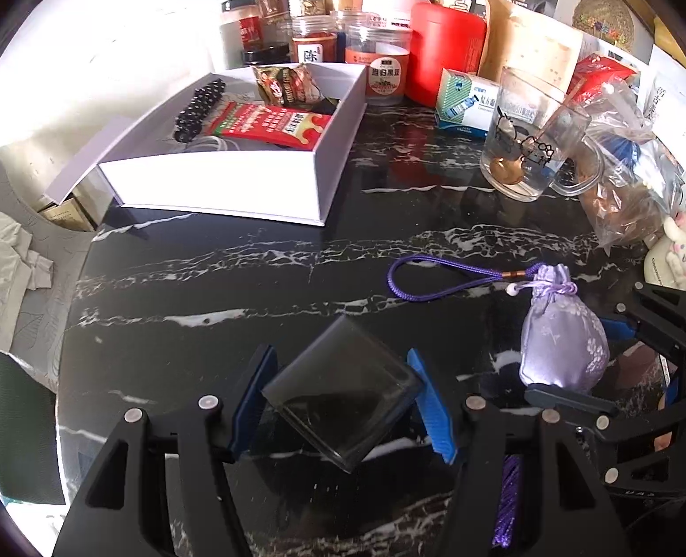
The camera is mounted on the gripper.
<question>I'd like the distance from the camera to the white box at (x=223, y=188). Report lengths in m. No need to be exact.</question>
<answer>0.18 m</answer>
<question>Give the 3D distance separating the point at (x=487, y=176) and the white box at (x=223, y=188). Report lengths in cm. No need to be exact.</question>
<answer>24 cm</answer>
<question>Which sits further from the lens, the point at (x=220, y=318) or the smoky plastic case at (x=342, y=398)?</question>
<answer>The point at (x=220, y=318)</answer>
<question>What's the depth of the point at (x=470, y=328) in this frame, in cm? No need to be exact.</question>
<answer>16 cm</answer>
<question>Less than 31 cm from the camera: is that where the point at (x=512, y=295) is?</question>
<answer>Yes</answer>
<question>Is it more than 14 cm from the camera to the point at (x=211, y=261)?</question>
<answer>Yes</answer>
